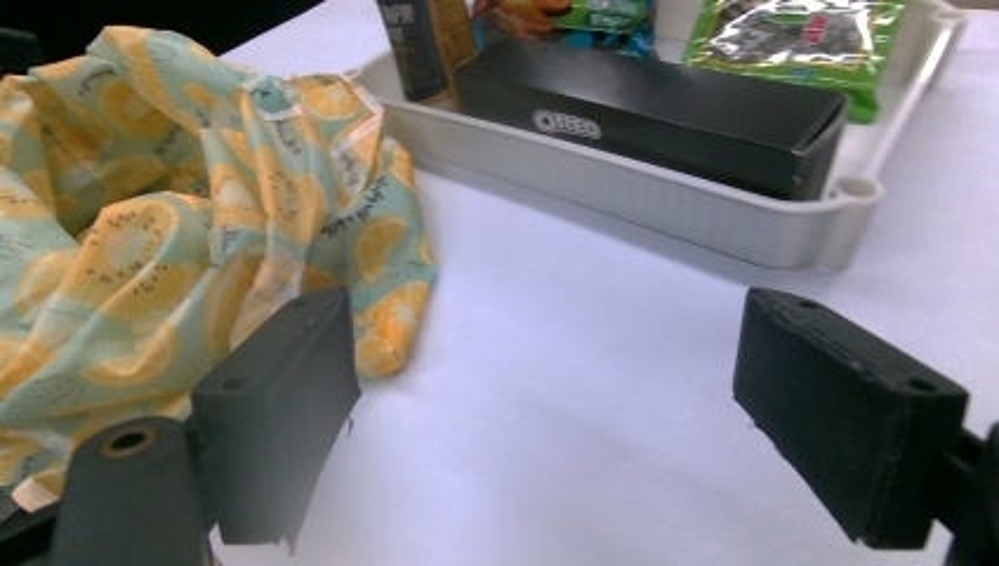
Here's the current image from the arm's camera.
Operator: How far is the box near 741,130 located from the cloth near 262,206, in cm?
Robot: 19.9 cm.
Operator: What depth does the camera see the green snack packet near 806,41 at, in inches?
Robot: 11.3 in.
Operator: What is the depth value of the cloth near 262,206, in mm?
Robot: 217 mm.
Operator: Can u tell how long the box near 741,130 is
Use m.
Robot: 0.186 m.
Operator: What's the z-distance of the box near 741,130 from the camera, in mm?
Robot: 203 mm.
